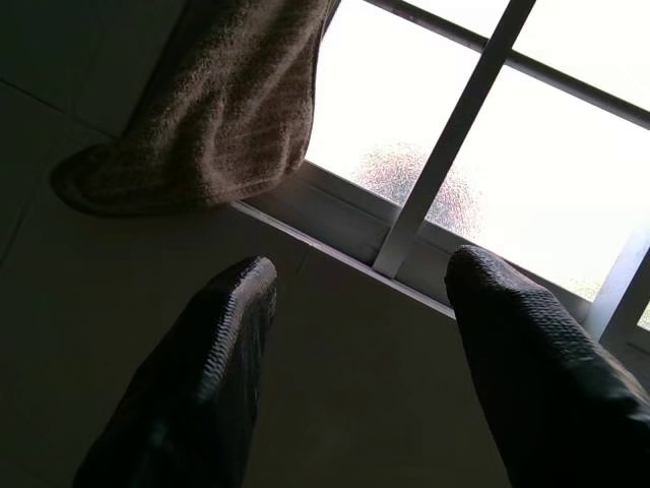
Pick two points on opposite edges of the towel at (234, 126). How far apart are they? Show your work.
Actual span: about 12.1 cm
Edge pixels: (157, 65), (291, 172)
Apparent span = sqrt((291 - 157)^2 + (172 - 65)^2) = 171 px
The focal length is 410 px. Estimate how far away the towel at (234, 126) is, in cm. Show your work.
Distance from the camera = focal length * actual span / apparent span = 410 * 12.1 / 171 = 29.0 cm
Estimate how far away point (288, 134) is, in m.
0.317
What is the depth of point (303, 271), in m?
0.272
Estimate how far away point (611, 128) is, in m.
0.349
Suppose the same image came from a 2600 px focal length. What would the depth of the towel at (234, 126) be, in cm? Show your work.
Distance from the camera = focal length * actual span / apparent span = 2600 * 12.1 / 171 = 184.0 cm
